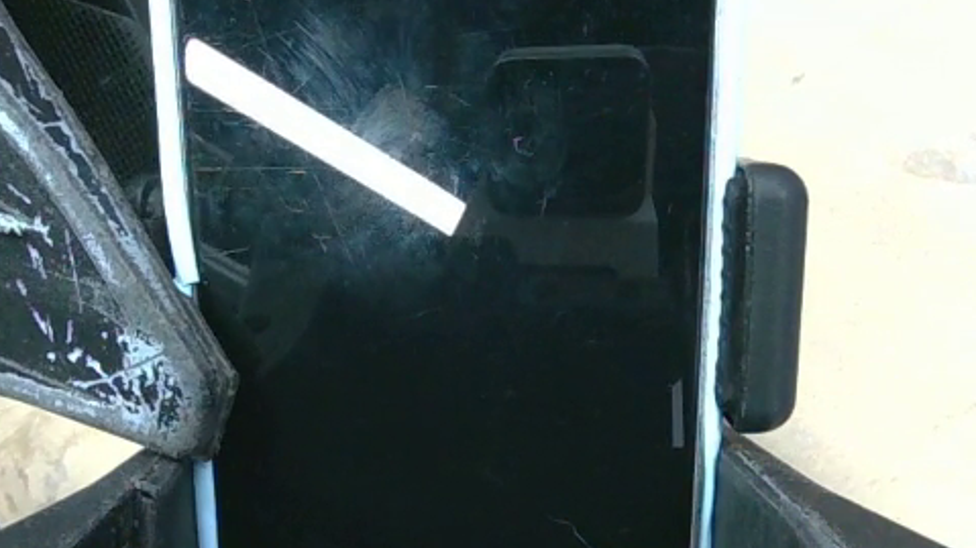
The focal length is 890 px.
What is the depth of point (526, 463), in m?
0.121
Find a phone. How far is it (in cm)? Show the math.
Position in the image: (445, 25)
Edge pixels: (208, 319), (716, 319)
Size in the image = 716 - 208 = 508 px
True size ≈ 6.8 cm
Depth = focal length * true size / size in the image = 890 * 6.8 / 508 = 11.9 cm
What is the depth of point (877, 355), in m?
0.330
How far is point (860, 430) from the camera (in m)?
0.326
